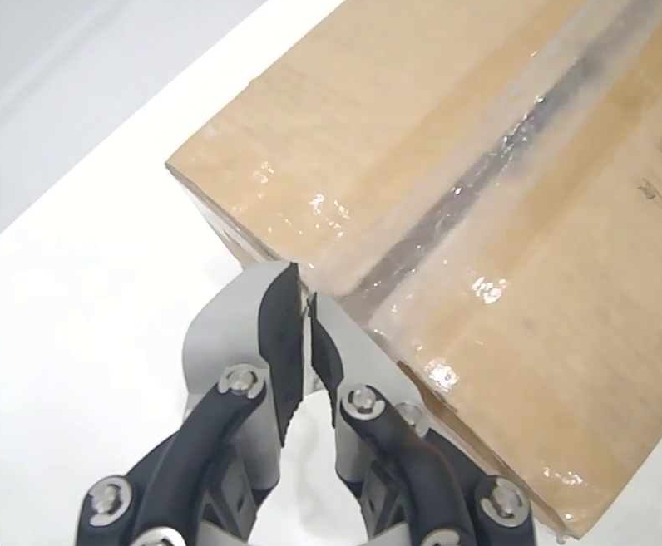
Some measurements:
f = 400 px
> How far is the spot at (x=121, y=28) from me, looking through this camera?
roughly 46.7 inches
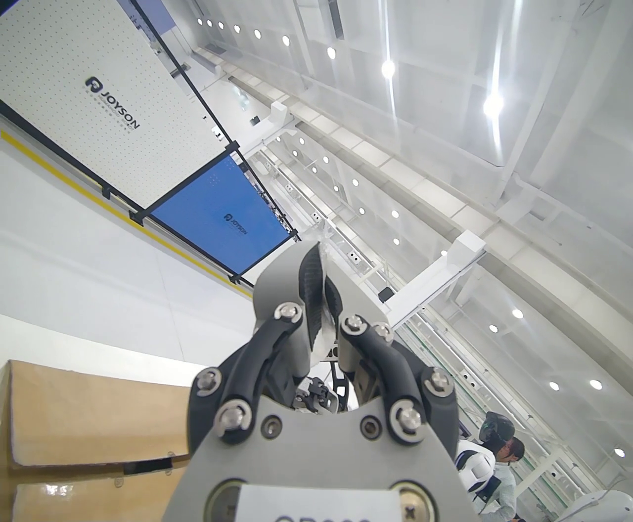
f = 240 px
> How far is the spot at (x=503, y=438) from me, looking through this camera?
roughly 57.4 inches
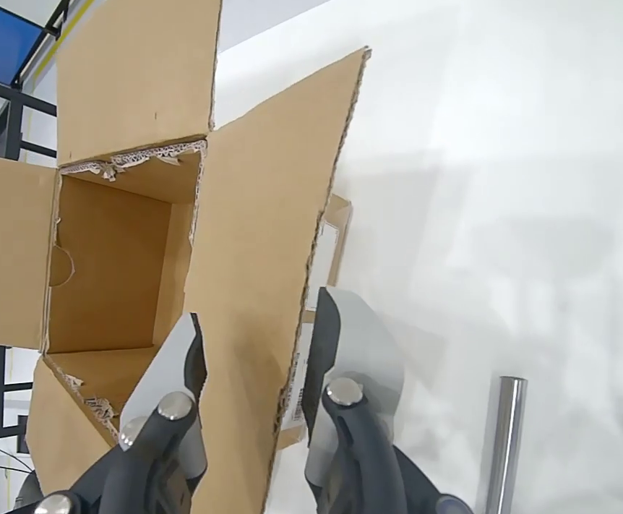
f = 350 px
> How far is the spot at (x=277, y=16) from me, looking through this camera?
roughly 50.9 inches
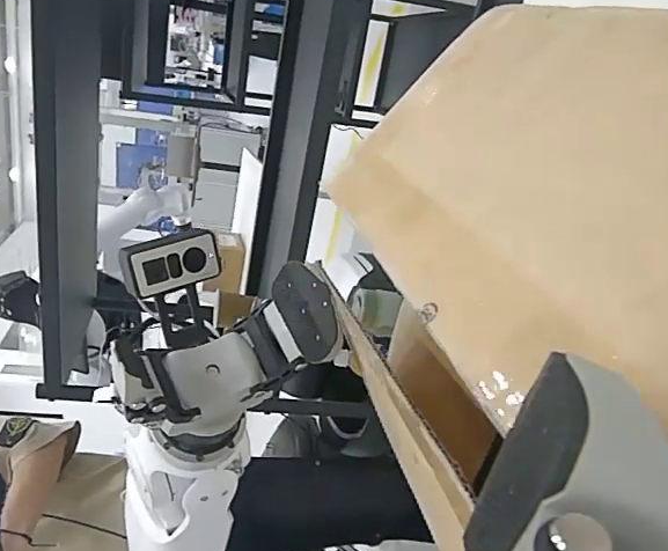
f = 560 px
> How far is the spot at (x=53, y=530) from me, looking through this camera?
roughly 28.3 inches
